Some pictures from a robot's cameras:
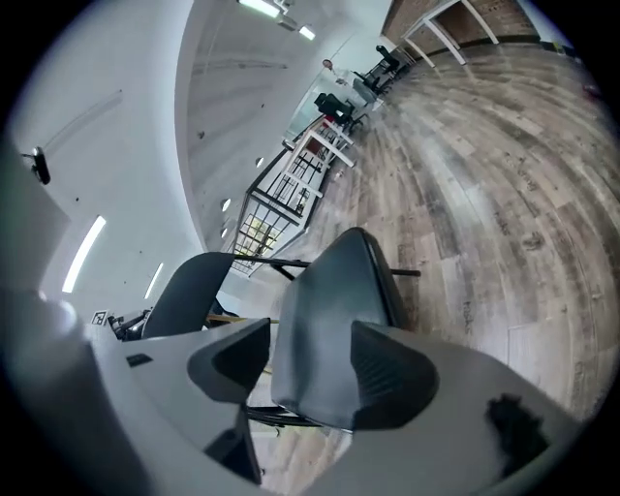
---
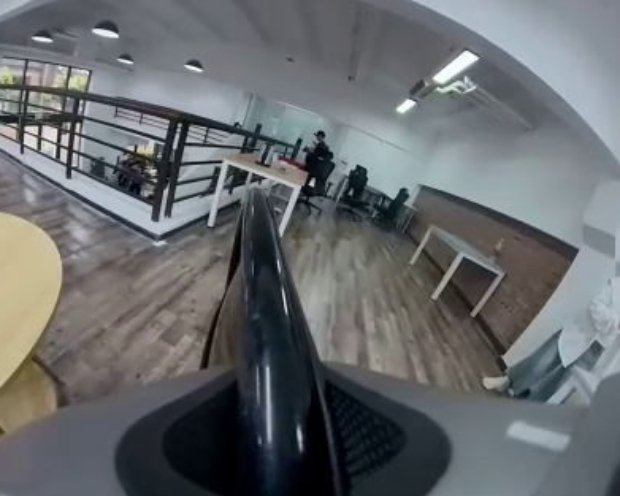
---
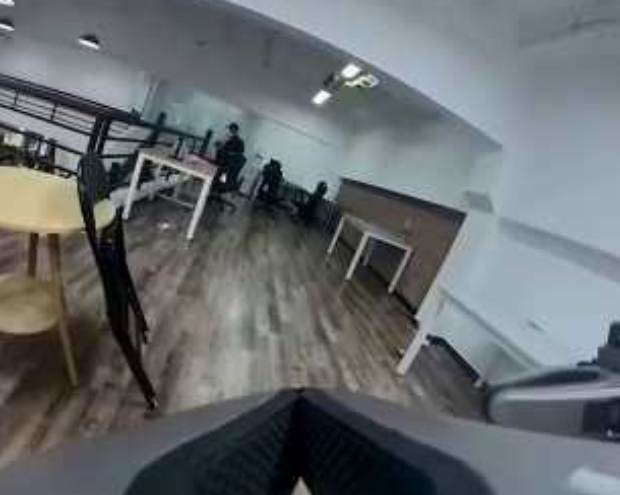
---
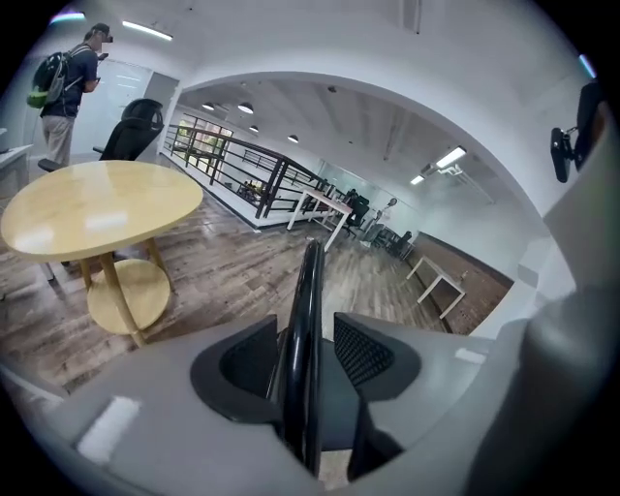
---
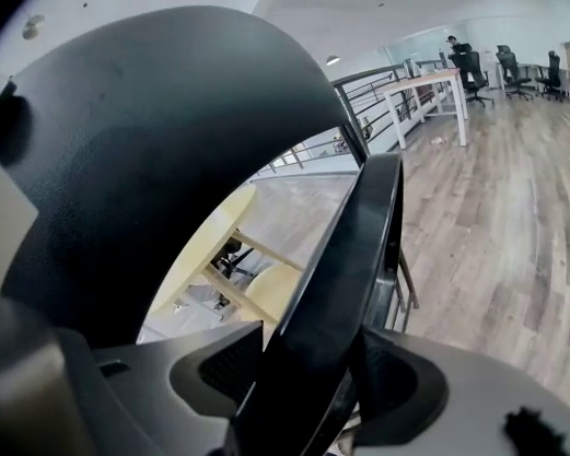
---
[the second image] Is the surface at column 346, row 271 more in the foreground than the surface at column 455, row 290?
yep
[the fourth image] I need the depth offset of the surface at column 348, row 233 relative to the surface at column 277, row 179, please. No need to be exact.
The gap is 252 centimetres.
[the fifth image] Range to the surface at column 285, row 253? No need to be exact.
Estimated at 148 centimetres.
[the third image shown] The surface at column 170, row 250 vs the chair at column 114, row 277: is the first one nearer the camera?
nope
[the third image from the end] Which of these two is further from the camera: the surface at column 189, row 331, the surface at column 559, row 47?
Probably the surface at column 559, row 47.
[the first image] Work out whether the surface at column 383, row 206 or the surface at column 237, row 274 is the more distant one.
It's the surface at column 237, row 274.
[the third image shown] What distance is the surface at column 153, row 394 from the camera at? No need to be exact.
Estimated at 107 centimetres.
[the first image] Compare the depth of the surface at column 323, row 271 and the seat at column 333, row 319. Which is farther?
The surface at column 323, row 271 is the more distant one.
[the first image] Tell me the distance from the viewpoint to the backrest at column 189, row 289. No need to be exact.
Roughly 36 centimetres.
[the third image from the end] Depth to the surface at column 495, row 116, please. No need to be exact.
It's 257 centimetres away.
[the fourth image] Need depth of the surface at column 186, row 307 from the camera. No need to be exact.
68 centimetres, roughly.
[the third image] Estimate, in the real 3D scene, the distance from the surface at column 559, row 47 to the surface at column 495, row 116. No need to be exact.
~99 centimetres
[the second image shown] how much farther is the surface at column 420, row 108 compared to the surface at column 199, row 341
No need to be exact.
397 centimetres.
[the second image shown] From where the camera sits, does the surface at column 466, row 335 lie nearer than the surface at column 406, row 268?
yep
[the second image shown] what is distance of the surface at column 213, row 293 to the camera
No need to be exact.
Roughly 146 centimetres.
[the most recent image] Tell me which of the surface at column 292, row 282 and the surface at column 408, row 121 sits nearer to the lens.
Should be the surface at column 292, row 282.
